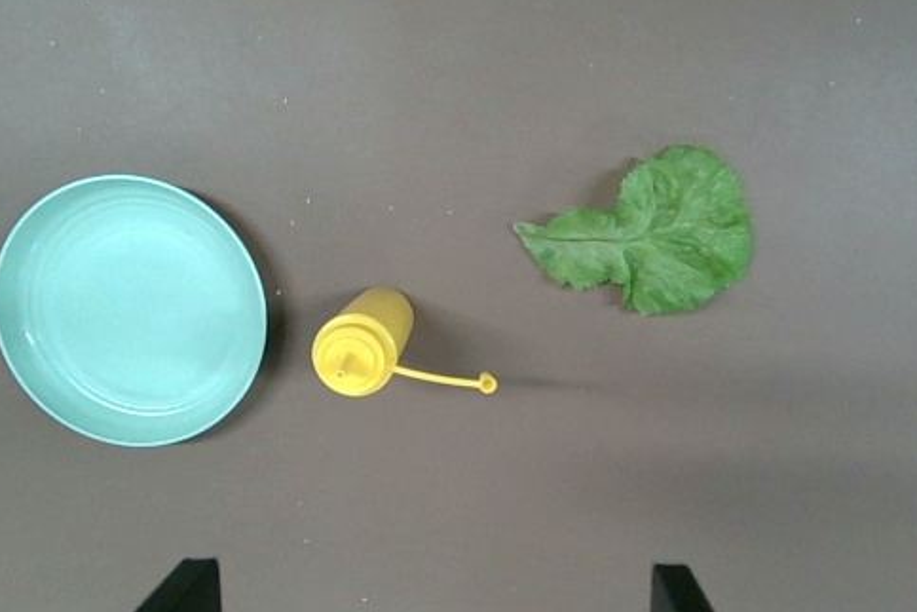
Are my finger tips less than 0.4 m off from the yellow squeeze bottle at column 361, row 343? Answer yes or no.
Yes

